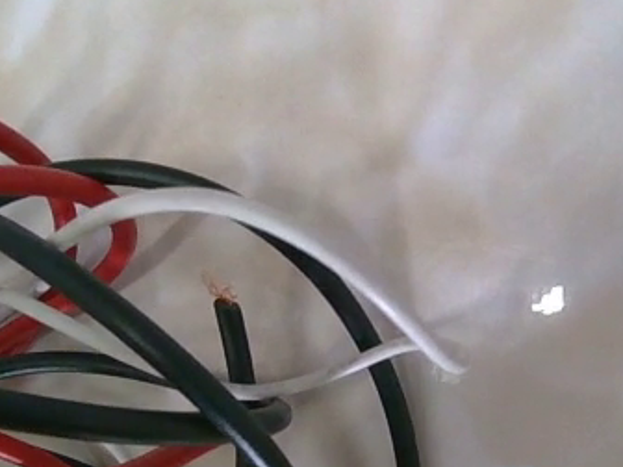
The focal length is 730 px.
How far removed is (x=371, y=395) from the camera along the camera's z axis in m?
0.101

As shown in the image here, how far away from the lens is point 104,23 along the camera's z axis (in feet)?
0.393

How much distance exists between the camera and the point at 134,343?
74 mm

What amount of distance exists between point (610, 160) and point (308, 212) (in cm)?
4.2

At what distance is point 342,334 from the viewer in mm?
103

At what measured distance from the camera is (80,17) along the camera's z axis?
4.78 inches

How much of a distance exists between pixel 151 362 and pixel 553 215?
5.2 cm

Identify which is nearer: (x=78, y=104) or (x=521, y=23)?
(x=521, y=23)

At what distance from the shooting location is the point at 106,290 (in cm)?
7.6

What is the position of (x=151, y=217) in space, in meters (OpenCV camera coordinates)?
(-0.024, -0.002, 0.116)

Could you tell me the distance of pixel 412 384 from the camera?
0.099 metres

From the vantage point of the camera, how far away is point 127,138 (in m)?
0.118

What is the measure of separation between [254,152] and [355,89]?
0.057ft

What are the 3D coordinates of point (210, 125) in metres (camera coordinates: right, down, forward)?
(-0.014, -0.016, 0.112)

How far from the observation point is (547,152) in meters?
0.092

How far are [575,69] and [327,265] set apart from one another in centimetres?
4.1

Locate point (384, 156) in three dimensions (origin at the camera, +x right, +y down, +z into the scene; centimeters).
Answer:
(1.0, -1.0, 10.1)

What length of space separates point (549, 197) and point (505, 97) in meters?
0.014

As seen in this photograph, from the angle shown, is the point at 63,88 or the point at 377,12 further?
the point at 63,88

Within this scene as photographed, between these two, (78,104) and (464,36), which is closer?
(464,36)
